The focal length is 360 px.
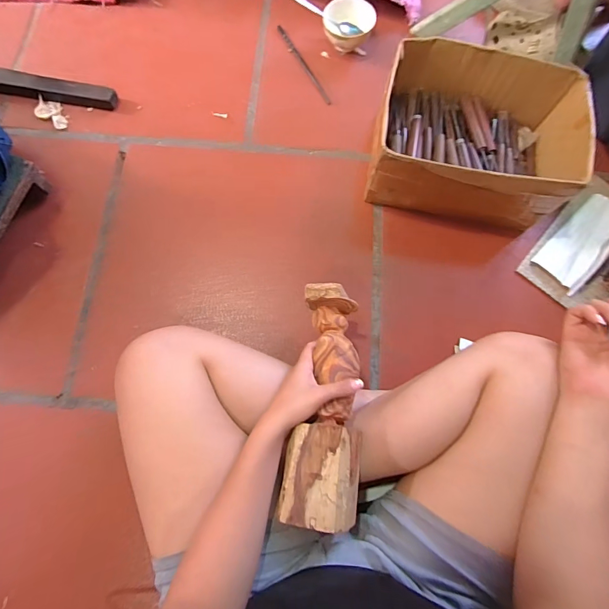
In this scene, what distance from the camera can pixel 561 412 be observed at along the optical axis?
39.6cm

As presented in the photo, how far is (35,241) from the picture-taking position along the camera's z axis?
0.65 metres

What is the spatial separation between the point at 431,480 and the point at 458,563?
8.7cm

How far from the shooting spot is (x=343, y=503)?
0.42m

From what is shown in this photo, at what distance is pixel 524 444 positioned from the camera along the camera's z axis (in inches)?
16.24

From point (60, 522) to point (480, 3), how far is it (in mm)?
1191

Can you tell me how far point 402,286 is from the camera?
0.75 m

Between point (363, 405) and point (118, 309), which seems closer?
point (363, 405)

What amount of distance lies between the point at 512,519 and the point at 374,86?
77.4cm

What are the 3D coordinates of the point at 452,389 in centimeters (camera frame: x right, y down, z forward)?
(18.5, 10.6, 45.4)

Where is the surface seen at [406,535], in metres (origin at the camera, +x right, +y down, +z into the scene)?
(0.124, 0.281, 0.443)

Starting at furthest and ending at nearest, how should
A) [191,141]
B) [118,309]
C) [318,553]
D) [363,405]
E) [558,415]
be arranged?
[191,141]
[118,309]
[363,405]
[318,553]
[558,415]

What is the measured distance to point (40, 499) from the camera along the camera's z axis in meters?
0.58

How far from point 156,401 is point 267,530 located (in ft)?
0.67

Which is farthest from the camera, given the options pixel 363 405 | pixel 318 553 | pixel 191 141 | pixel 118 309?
pixel 191 141

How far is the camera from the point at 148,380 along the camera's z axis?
17.89 inches

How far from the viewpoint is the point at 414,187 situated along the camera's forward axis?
616 mm

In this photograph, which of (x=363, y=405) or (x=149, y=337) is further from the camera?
(x=363, y=405)

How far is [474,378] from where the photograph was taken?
450mm

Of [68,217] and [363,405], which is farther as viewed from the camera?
[68,217]

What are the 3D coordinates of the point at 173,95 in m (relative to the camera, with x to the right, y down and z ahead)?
(-0.277, -0.440, 0.768)

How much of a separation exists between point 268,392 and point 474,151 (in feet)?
1.85

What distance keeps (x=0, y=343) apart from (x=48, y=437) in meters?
0.18
